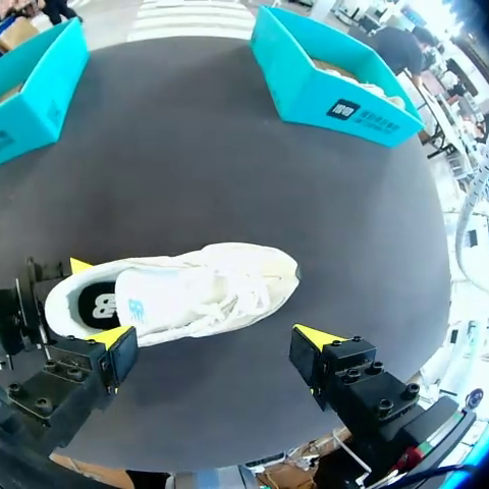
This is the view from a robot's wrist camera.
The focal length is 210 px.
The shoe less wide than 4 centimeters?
no
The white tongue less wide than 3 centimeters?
no
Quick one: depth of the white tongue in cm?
around 18.3 centimeters
